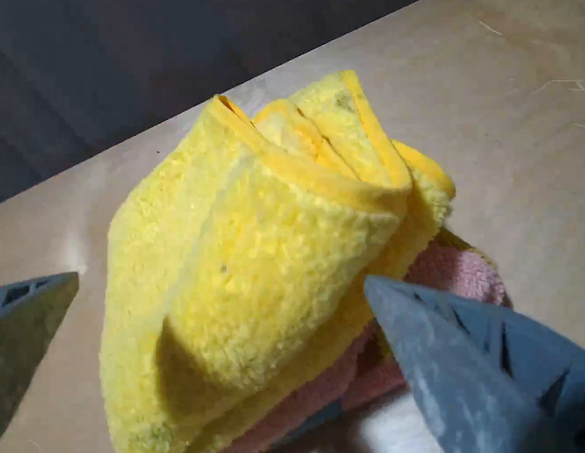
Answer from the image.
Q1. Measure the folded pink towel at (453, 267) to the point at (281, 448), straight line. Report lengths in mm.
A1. The distance of the folded pink towel at (453, 267) from the point at (281, 448) is about 128 millimeters.

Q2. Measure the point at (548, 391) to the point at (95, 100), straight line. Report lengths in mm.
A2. The distance of the point at (548, 391) from the point at (95, 100) is about 1094 millimeters.

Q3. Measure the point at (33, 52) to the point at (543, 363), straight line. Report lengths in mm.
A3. The distance of the point at (33, 52) from the point at (543, 363) is about 1072 millimeters.

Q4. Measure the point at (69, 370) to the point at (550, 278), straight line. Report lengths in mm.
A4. The distance of the point at (69, 370) from the point at (550, 278) is about 314 millimeters.

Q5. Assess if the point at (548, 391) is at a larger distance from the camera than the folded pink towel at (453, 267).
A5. No.

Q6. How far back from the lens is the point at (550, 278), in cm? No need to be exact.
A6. In this image, the depth of the point at (550, 278) is roughly 23 centimeters.

